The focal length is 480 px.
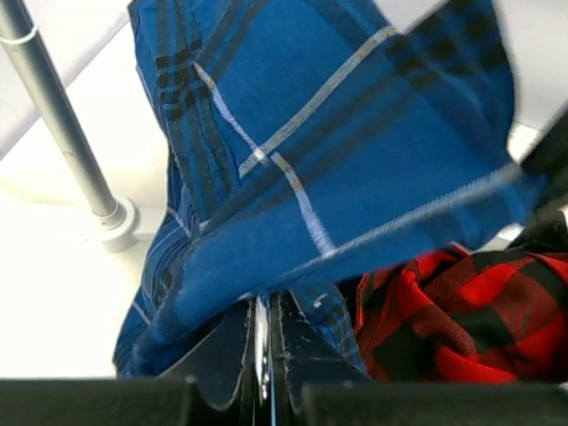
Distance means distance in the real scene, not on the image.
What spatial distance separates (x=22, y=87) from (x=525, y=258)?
54.6cm

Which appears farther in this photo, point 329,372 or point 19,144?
point 19,144

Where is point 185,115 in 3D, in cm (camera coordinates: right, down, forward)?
(-3.8, -3.7, 18.8)

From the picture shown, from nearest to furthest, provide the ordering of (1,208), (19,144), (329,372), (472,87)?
1. (329,372)
2. (472,87)
3. (1,208)
4. (19,144)

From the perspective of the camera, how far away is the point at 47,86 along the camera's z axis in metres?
0.325

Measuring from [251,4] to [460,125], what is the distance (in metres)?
0.091

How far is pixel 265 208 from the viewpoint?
0.143 meters

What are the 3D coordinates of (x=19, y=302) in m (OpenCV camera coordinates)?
(-0.262, 0.089, 0.466)

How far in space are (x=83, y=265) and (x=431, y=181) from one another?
0.449m

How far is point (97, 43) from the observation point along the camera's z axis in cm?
64.8

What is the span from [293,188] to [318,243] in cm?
2.2

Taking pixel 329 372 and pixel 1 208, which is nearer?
pixel 329 372

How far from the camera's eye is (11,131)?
0.559 meters

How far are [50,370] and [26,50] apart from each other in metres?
0.288

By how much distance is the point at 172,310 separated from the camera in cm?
13.1

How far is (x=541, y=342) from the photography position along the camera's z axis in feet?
0.963

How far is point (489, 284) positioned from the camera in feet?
1.059

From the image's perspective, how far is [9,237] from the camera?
500 mm

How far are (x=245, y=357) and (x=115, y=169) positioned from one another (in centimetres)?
50.9

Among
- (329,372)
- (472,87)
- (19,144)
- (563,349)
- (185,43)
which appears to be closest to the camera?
(329,372)

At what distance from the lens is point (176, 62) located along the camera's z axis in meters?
0.203

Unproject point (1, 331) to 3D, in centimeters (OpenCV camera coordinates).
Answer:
(-27.2, 11.4, 45.1)
